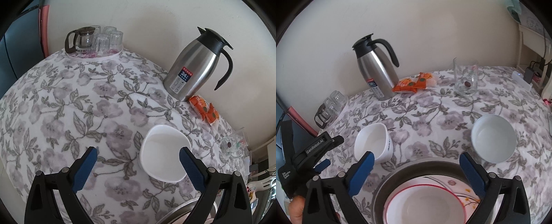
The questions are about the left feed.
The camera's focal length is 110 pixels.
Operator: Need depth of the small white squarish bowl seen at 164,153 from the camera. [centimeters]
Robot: The depth is 24.1 centimeters.
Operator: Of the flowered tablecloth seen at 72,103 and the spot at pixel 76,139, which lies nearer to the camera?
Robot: Looks like the spot at pixel 76,139.
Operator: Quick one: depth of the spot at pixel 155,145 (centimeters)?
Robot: Approximately 24.4 centimeters.
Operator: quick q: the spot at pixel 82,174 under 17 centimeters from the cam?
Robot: yes
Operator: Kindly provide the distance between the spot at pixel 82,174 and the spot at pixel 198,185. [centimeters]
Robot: It's about 9.6 centimeters.
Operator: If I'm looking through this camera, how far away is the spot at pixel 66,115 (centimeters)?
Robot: Estimated at 21.6 centimeters.
